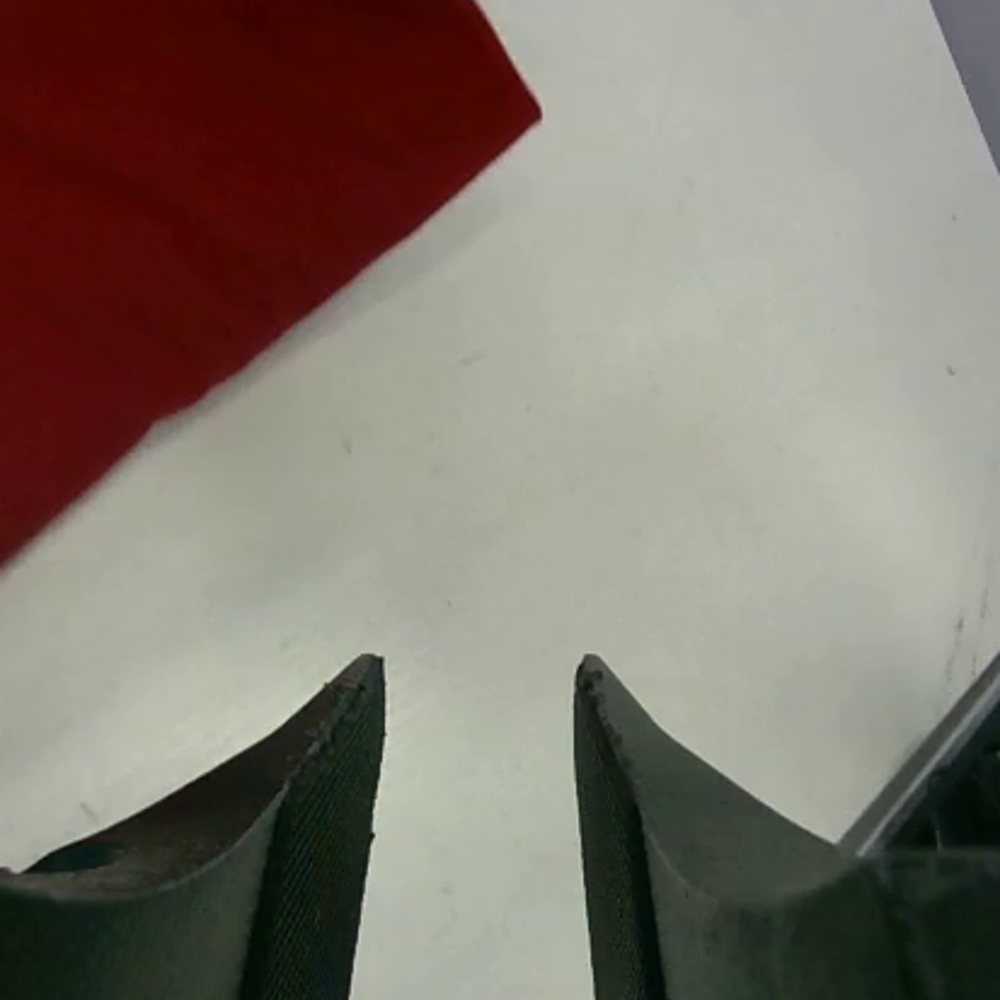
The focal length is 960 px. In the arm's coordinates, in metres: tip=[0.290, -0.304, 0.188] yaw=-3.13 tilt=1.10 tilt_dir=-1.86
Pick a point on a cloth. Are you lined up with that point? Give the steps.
Cloth: pixel (35, 207)
Going straight down, the gripper lands at: (199, 703)
Error right in the picture ≈ -0.058 m
Error up in the picture ≈ 0.142 m
Picture right, in the arm's axes = (cos(yaw), sin(yaw)) = (cos(-3.13), sin(-3.13)) = (-1.000, -0.012)
Picture up, in the arm's axes = (-sin(yaw), cos(yaw)) = (0.012, -1.000)
Move = error right · picture right + error up · picture up = -0.058 · (-1.000, -0.012) + 0.142 · (0.012, -1.000) = (0.060, -0.141) m
New position = tip + move = (0.290, -0.304) + (0.060, -0.141) = (0.350, -0.445) m
Distance to move = √(0.060² + (-0.141)²) = 0.153 m
Lined up (within 0.02 m)? 0.153 ≥ 0.02, so no
